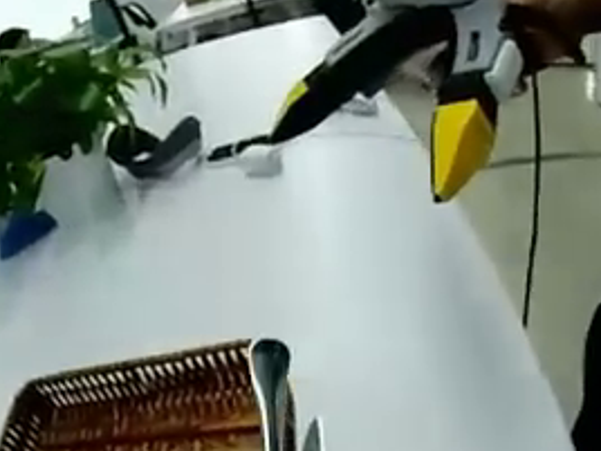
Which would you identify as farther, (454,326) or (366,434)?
(454,326)

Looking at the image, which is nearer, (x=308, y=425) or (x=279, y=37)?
(x=308, y=425)

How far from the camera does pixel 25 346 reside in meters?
0.493

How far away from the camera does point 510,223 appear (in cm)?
159.7

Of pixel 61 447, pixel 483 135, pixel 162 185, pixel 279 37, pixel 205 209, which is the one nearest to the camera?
pixel 483 135

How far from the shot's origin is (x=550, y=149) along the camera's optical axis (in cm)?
193.3

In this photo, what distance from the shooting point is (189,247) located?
0.574 meters

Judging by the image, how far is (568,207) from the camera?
1589 mm

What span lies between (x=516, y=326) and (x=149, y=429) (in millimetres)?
330

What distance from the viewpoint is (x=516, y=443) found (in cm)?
28.7

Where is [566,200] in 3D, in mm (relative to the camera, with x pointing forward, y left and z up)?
(1621, -1013, 154)

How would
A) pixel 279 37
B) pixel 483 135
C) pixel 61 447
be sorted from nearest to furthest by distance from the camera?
pixel 483 135, pixel 61 447, pixel 279 37

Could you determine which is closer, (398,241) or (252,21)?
(398,241)

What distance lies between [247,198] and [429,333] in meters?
0.334

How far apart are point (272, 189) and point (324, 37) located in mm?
910

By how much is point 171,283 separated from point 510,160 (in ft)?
5.911

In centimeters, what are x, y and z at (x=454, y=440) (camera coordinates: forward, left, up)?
(30.1, -11.4, -14.7)

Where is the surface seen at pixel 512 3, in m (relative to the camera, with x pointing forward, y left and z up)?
(0.274, -0.142, 0.160)

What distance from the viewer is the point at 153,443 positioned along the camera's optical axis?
0.341m

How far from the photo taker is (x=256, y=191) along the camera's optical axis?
0.651 metres

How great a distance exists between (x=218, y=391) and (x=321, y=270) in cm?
17.1

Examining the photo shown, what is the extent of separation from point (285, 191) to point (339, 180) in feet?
0.237

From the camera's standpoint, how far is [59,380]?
0.368 metres
